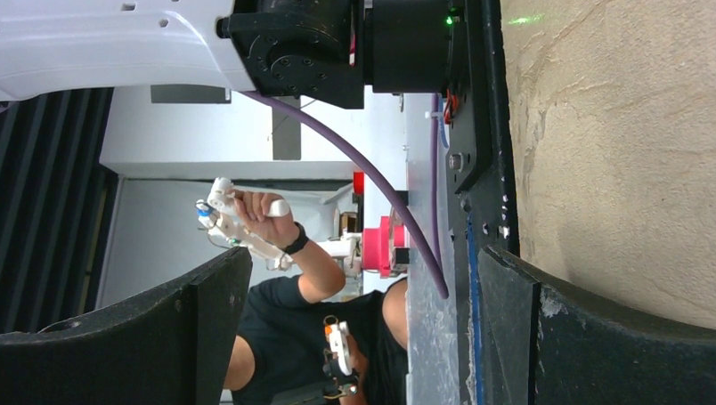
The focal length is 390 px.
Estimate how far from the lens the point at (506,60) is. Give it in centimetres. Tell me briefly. Looking through the camera, the point at (506,60) is about 19.9 cm away.
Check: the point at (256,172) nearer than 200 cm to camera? No
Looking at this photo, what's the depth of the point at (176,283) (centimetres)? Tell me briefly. The z-distance from the camera to the point at (176,283) is 10.3 cm.
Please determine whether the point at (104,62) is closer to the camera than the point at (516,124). No
